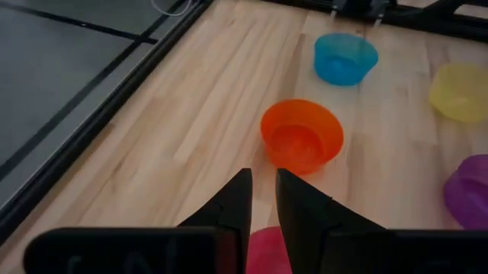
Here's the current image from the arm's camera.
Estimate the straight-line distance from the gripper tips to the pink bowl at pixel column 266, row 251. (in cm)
22.5
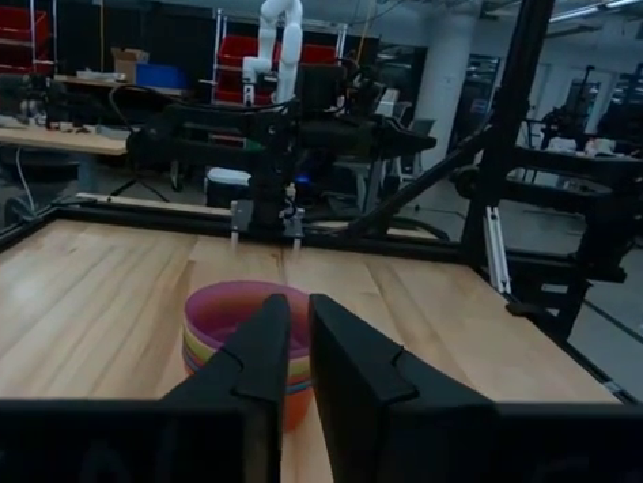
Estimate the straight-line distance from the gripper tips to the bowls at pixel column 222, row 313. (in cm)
29.0
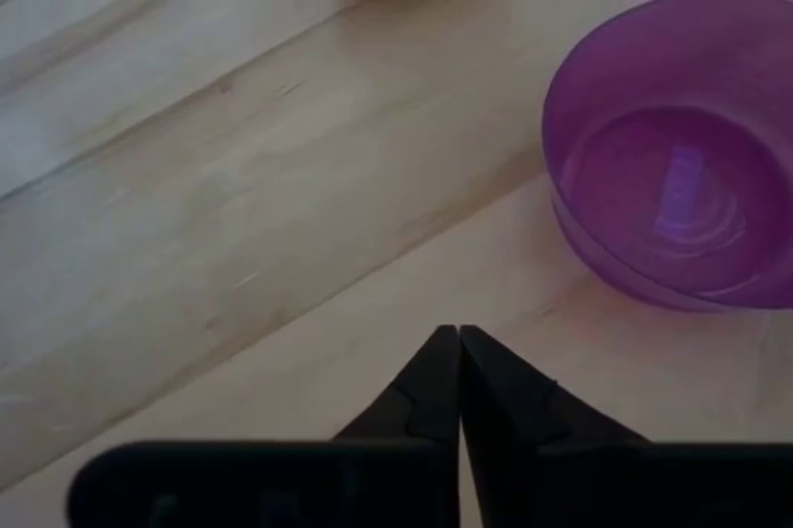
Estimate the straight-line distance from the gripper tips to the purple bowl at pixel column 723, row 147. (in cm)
17.3
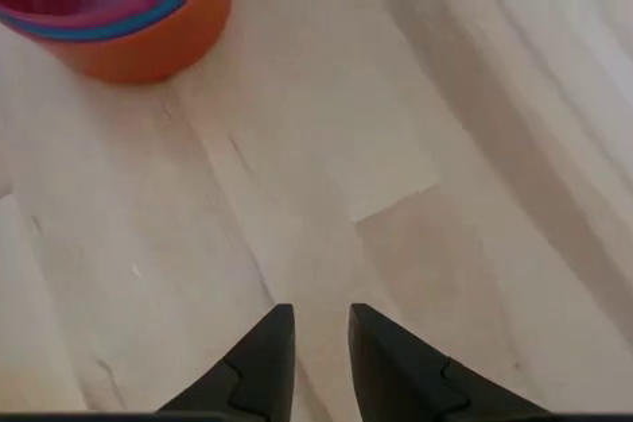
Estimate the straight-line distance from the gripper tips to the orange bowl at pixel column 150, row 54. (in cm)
14.7
